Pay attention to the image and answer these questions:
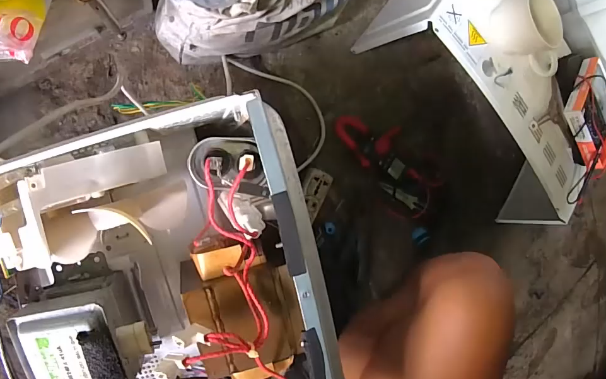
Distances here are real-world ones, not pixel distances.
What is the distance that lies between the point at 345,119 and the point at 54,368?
1.995 ft

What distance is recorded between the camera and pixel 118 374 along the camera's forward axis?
0.194m

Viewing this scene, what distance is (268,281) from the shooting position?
0.240 meters

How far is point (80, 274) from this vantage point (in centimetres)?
27.4

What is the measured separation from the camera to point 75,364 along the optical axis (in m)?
0.190

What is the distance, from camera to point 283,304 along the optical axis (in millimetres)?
244

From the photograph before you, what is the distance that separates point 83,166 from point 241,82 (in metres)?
0.492

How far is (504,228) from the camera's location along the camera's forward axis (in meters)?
0.863

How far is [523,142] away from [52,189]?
2.071 ft

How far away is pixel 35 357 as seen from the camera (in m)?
0.182

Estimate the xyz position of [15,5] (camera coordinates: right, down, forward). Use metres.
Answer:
(-0.285, -0.192, 0.284)

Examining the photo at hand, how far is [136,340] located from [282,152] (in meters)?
0.148

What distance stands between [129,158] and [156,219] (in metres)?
0.064

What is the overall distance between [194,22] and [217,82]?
0.544 ft

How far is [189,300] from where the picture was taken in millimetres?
225

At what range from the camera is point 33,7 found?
0.305 metres

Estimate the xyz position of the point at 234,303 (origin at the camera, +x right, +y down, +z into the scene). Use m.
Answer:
(-0.041, 0.071, 0.234)

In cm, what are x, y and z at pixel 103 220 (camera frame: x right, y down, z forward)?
(-13.1, 2.2, 23.4)
